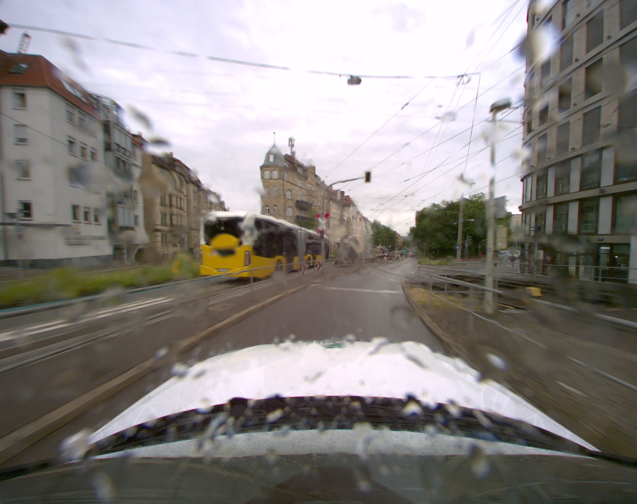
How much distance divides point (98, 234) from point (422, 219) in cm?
7351

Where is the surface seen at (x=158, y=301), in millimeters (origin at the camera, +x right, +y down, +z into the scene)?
(-5025, 1545, 7297)

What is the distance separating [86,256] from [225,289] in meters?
22.9

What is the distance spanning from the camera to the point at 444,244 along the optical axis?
4747 centimetres

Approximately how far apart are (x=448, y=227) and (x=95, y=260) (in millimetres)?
52730

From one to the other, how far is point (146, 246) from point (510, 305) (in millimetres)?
43256

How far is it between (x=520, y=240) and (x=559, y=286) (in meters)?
12.2

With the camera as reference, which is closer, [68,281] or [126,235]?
[68,281]

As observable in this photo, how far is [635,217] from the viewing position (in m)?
11.9

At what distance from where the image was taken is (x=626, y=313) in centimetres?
600

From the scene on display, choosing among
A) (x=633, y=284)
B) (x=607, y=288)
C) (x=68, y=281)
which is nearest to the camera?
(x=68, y=281)

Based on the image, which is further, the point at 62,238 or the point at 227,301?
the point at 62,238

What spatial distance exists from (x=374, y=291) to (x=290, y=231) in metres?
7.30

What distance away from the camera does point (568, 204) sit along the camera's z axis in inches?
652

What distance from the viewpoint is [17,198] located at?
1938 centimetres

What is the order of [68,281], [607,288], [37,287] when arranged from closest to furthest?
1. [37,287]
2. [68,281]
3. [607,288]

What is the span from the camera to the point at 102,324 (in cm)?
516

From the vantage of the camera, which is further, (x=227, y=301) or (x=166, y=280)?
(x=166, y=280)

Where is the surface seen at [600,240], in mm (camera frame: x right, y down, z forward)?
(16844, -631, 14455)

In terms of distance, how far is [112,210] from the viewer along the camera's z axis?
92.4 feet

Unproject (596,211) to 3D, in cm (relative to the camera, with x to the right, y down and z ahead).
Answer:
(1698, -240, 1481)

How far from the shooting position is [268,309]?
6.61 m

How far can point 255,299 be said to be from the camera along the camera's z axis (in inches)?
279
